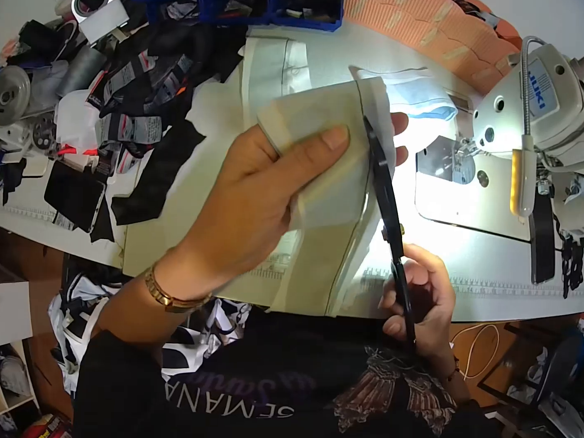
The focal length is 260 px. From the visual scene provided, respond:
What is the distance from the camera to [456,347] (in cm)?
87.4

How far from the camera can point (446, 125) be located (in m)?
0.288

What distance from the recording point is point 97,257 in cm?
27.8

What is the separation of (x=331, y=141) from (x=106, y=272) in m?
0.592

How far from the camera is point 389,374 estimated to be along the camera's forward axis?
193 mm

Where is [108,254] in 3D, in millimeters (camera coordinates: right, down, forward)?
(-249, 44, 276)

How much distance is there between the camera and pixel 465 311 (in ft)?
0.855

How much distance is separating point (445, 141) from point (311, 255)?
0.803ft

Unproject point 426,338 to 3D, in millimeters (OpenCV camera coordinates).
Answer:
(119, 103, 183)

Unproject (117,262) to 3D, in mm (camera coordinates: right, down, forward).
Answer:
(-232, 55, 277)

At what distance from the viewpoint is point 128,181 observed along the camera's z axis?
11.25 inches

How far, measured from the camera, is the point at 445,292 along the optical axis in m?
0.191

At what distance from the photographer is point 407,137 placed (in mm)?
284

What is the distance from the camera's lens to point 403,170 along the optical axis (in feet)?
0.934

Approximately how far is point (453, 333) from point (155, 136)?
1.251 metres
